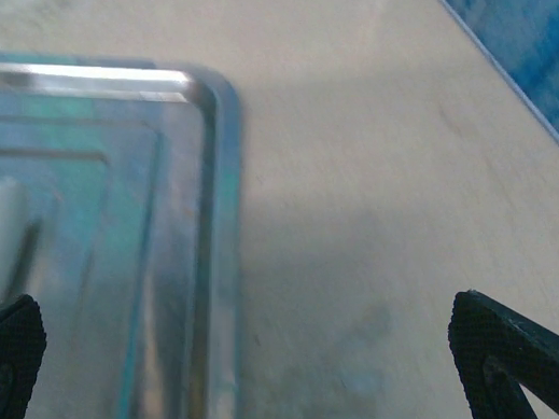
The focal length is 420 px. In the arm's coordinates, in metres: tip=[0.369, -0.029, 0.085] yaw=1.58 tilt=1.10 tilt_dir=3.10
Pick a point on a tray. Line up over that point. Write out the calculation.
Tray: pixel (218, 185)
Going straight down, the gripper lands at: (228, 378)
Error right in the image ≈ -0.006 m
Error up in the image ≈ 0.088 m
Image right, in the arm's axes = (cos(yaw), sin(yaw)) = (cos(1.58), sin(1.58)) = (-0.009, 1.000)
Image up, in the arm's axes = (-sin(yaw), cos(yaw)) = (-1.000, -0.009)
Move = error right × image right + error up × image up = -0.006 × (-0.009, 1.000) + 0.088 × (-1.000, -0.009) = (-0.088, -0.007) m
Goal = tip + move = (0.369, -0.029) + (-0.088, -0.007) = (0.281, -0.036) m
Distance to move = √((-0.088)² + (-0.007)²) = 0.088 m
Lined up to begin with (within 0.02 m)? 0.088 ≥ 0.02, so no
